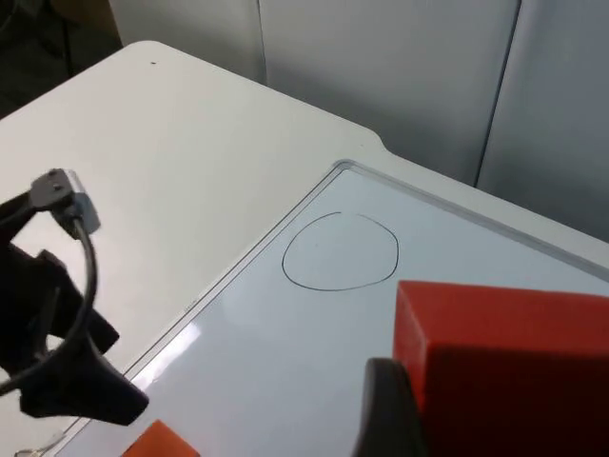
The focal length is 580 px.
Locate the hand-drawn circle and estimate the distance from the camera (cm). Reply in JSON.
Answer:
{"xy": [339, 250], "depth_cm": 67.4}

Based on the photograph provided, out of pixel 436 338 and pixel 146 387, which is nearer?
pixel 436 338

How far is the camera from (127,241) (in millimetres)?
705

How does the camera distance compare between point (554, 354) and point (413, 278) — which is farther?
point (413, 278)

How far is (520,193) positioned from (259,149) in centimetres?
36.3

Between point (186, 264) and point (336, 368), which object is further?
point (186, 264)

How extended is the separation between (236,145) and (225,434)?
43.1cm

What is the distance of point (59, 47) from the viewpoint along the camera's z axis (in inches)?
101.40

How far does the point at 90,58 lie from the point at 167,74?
1.66 meters

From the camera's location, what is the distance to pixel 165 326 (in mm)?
619

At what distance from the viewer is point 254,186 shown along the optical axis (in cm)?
76.6

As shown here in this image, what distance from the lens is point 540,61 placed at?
0.66 meters

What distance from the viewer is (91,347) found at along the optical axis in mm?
347

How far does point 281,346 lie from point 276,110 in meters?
0.42

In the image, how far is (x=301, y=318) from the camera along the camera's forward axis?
2.009ft

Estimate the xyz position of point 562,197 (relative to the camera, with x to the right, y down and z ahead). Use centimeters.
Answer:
(33.4, -6.1, 75.3)

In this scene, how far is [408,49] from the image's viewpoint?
0.77 m

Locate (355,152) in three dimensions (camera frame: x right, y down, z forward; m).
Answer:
(0.072, -0.129, 0.805)
